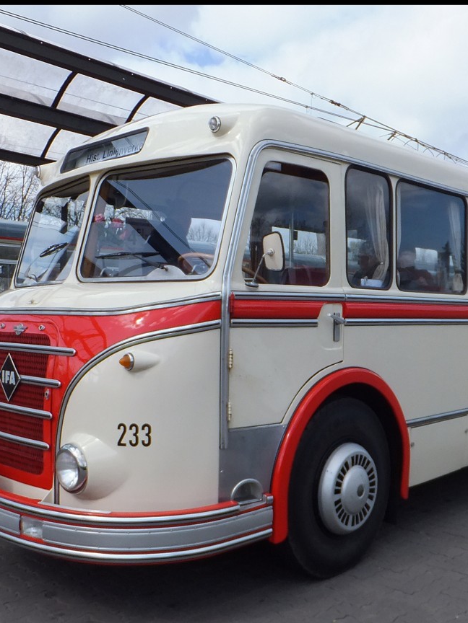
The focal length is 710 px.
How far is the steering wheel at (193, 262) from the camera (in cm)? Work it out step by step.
Edges: (177, 261), (212, 264)
Actual size ≈ 19.5 cm
Size in pixels = √((212 - 177)² + (264 - 261)²) = 35 px
Distance from the camera = focal length × actual size / size in pixels = 710 × 19.5 / 35 = 395.6 cm
